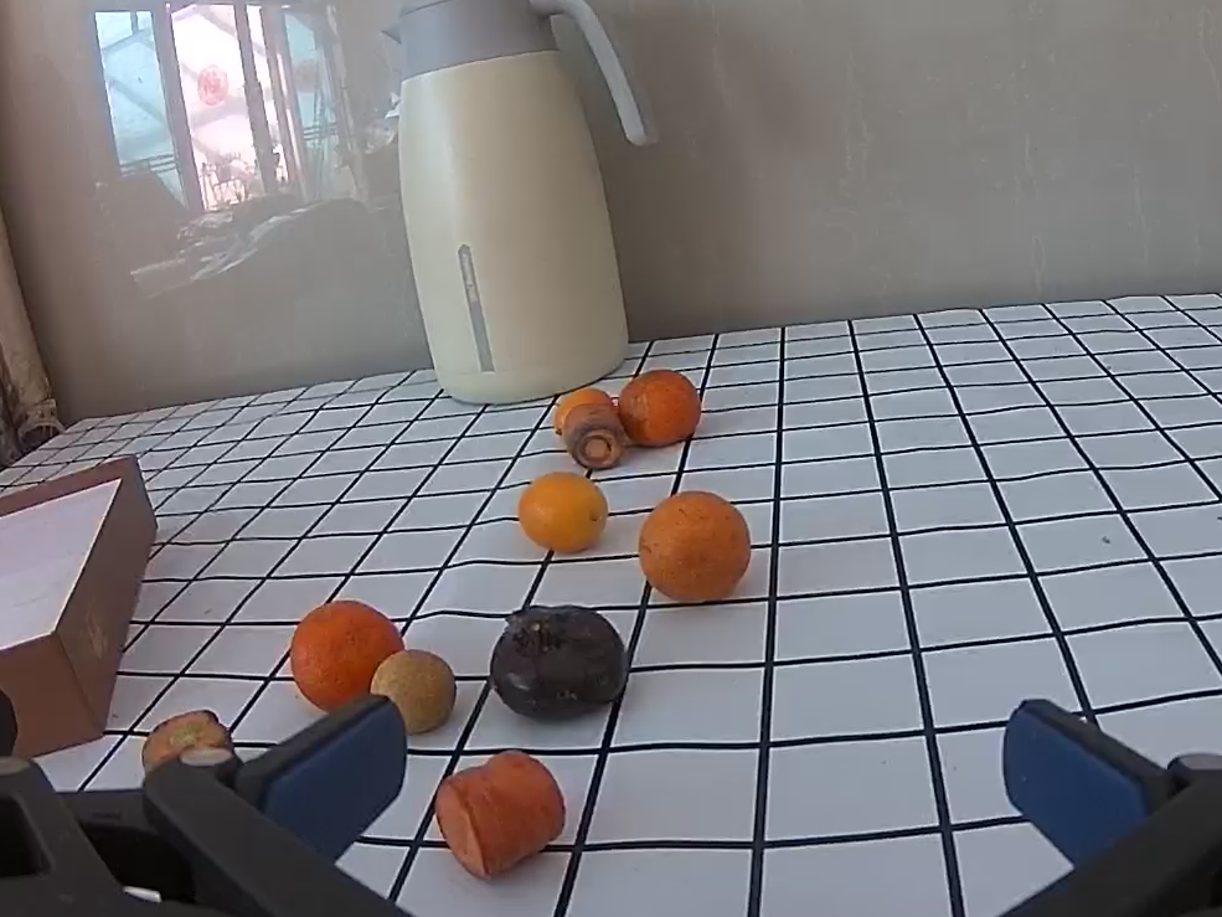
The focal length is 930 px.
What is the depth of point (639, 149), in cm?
64.1
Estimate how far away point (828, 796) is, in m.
0.236
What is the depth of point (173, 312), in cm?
72.7
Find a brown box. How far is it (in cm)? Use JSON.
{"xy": [17, 593], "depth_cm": 40.6}
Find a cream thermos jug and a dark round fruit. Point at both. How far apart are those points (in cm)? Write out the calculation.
Cream thermos jug: at (499, 173), depth: about 52.5 cm
Dark round fruit: at (561, 660), depth: about 27.4 cm
Offset in the image plane: about 25.4 cm
Depth offset = 52.5 - 27.4 = 25.1 cm
Straight-line distance = sqrt(offset in the image plane^2 + depth offset^2) = sqrt(25.4^2 + 25.1^2) = 35.7 cm
